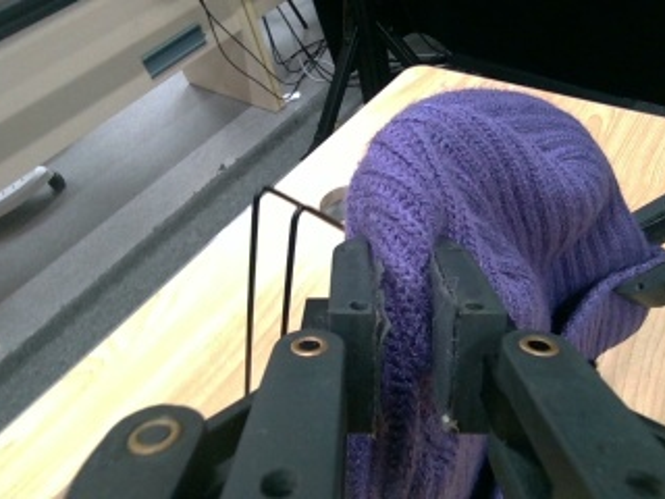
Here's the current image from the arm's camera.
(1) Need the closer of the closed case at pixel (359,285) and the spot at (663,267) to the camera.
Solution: Not visible
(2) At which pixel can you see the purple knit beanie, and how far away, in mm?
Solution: (491,196), 126 mm
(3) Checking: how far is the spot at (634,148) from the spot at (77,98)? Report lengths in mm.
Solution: Roughly 1216 mm
